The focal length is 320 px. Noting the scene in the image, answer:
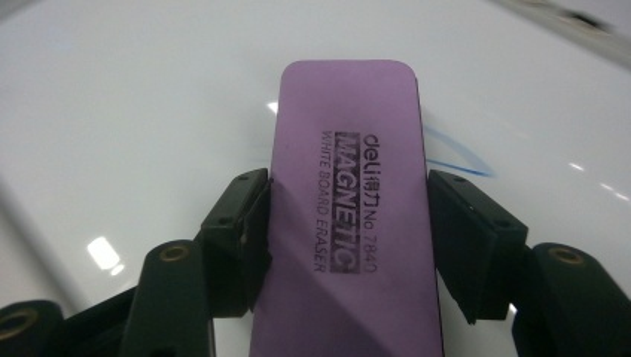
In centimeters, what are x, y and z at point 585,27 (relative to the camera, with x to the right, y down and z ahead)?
(13.3, -7.4, 15.8)

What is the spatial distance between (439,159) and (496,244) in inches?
3.03

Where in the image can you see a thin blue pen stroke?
(469,170)

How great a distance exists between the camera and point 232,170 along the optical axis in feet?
0.450

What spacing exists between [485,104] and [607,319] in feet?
0.377

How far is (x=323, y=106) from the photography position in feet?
0.320

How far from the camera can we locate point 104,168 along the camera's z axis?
0.140 m

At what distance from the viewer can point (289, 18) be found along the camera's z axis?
172mm

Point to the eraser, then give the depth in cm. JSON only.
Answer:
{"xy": [346, 216], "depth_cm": 8.4}

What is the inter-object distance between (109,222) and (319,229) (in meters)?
0.097

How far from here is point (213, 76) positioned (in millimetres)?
158

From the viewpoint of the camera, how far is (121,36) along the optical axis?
0.172 m

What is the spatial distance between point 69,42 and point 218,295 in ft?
0.590

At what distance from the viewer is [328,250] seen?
0.081 metres

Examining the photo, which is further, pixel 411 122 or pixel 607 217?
pixel 607 217

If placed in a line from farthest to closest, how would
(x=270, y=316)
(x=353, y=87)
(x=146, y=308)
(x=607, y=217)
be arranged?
(x=607, y=217) > (x=353, y=87) > (x=270, y=316) > (x=146, y=308)

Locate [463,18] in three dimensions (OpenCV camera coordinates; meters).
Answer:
(0.077, -0.083, 0.166)

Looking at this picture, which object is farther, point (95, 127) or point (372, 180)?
point (95, 127)

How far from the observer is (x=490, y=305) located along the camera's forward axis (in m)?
0.068
